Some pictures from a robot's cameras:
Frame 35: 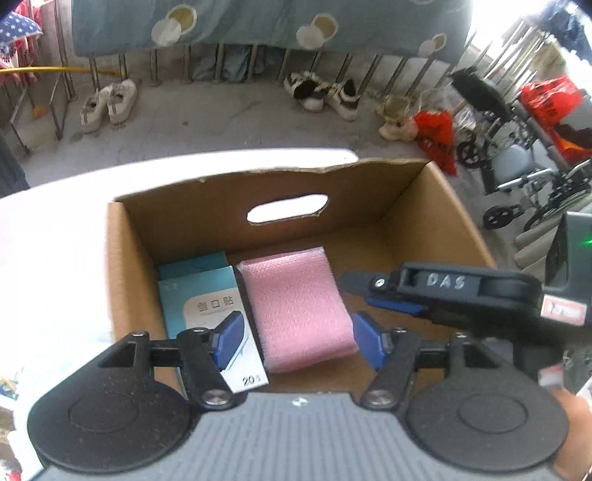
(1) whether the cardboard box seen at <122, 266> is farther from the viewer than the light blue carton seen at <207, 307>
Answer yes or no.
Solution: no
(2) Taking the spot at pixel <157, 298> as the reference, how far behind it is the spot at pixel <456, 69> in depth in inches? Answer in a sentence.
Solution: That's about 35.4 inches.
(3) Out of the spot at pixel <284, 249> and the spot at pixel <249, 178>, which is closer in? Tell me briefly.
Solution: Looks like the spot at pixel <249, 178>.
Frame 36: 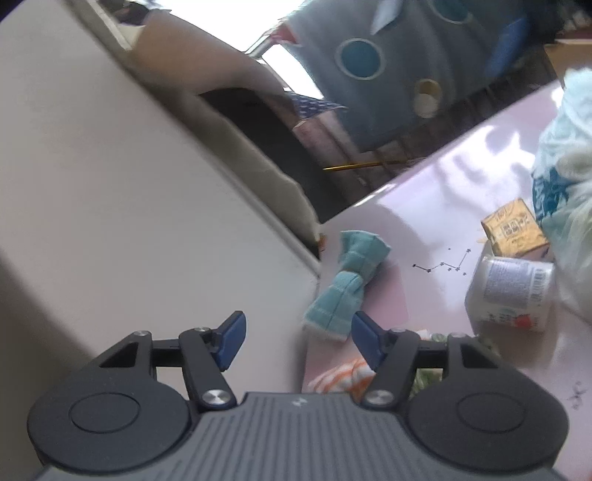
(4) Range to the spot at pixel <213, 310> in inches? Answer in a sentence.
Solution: It's about 10.6 inches away.
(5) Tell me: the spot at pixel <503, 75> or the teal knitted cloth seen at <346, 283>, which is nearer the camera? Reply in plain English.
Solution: The teal knitted cloth seen at <346, 283>, by the look of it.
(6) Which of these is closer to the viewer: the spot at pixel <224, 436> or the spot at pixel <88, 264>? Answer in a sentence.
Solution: It looks like the spot at pixel <224, 436> is nearer.
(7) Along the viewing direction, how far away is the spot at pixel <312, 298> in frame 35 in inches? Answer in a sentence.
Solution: It's roughly 9.1 inches from the lens.
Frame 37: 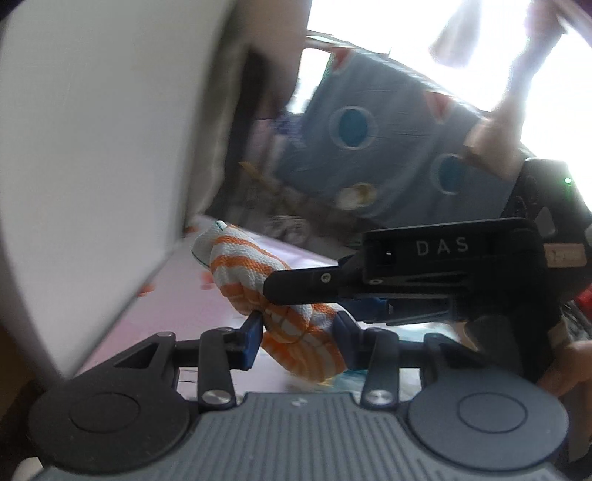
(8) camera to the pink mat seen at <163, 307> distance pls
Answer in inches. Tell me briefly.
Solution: 14.5 inches or so.
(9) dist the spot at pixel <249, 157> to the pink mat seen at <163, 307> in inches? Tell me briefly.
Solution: roughly 53.2 inches
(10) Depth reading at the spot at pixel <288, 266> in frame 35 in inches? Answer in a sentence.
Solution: Its depth is about 9.5 inches.
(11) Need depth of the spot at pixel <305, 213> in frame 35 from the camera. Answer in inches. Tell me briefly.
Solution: Estimated at 10.2 inches.
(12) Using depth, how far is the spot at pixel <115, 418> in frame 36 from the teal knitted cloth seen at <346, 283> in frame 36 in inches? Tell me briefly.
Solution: Somewhere around 11.3 inches.
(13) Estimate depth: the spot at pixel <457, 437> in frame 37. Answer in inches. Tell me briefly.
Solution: Around 1.6 inches.
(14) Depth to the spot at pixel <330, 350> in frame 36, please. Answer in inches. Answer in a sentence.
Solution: The camera is 11.9 inches from the spot at pixel <330, 350> in frame 36.
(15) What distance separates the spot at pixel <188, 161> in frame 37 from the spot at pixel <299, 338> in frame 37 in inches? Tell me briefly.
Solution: Roughly 14.7 inches in a straight line.
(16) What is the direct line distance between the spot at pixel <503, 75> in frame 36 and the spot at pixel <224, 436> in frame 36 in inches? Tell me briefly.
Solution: Best guess: 62.5 inches.
